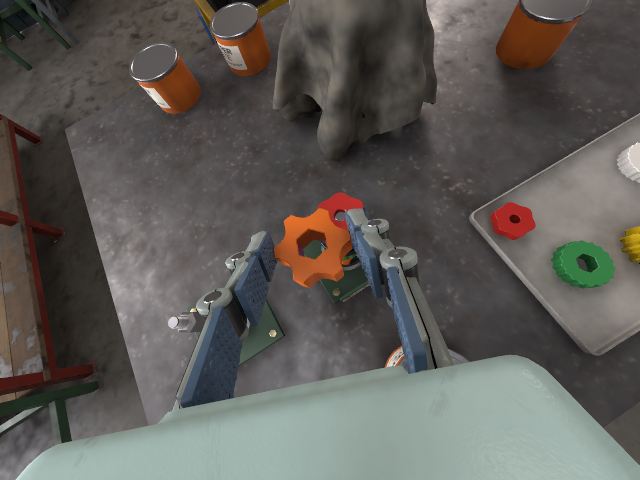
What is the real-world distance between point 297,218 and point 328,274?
0.049m

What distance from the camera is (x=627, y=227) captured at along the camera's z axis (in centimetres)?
32.6

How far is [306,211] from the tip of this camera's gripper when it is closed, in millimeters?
236

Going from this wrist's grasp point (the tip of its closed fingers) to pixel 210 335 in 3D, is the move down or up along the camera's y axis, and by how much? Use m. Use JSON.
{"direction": "down", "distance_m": 0.031}

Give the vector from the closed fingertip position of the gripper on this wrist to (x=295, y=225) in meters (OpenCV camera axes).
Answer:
(-0.012, -0.016, 0.019)

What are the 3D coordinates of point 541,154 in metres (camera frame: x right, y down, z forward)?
(0.333, -0.128, 0.377)

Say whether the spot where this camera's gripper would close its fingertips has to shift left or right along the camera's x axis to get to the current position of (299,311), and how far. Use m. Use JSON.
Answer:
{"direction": "left", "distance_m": 0.022}

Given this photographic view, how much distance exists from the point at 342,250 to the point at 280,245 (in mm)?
46

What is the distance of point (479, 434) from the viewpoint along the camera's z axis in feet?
0.108

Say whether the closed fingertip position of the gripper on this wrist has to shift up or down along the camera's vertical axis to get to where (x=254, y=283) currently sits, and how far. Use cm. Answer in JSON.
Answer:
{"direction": "down", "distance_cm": 1.9}

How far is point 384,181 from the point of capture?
0.398 m

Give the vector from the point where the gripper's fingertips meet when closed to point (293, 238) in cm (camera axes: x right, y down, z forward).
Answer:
(-1.3, -0.6, 1.6)

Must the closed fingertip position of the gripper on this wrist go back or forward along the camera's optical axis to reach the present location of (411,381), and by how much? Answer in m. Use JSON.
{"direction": "back", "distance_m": 0.128}

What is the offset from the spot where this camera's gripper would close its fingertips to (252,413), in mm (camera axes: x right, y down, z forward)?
(-5, 25, -127)

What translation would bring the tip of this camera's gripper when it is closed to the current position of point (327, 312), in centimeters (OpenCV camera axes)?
(1.7, 9.6, 17.8)

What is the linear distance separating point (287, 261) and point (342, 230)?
0.150 ft

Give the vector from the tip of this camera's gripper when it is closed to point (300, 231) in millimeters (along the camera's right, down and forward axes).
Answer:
(-8, -11, 17)

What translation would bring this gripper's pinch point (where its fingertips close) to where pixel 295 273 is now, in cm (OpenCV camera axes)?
(-1.1, 1.9, 0.7)

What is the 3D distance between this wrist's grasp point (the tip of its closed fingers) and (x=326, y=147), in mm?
228

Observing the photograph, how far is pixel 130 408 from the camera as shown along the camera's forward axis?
4.012 feet
